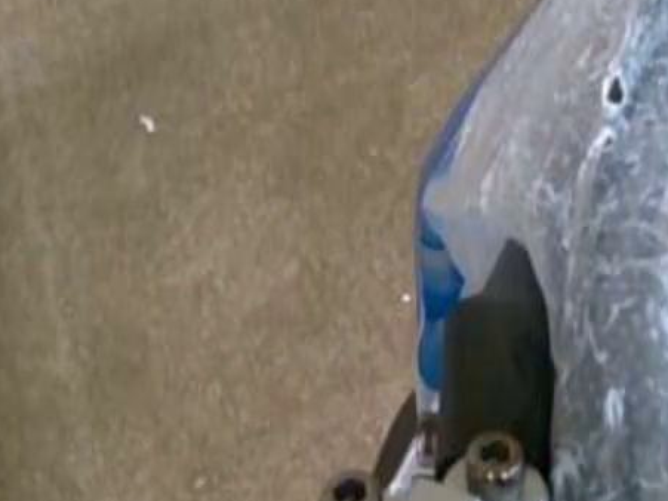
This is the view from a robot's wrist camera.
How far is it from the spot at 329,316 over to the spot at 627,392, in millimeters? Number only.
409

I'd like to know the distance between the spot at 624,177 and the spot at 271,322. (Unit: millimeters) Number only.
421

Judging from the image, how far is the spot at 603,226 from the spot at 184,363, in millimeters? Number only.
439

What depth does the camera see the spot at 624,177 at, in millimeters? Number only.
90

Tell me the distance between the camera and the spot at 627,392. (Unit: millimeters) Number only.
86

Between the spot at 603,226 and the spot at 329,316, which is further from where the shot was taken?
spot at 329,316

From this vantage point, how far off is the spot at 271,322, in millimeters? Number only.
502

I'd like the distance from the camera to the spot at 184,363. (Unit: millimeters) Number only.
505

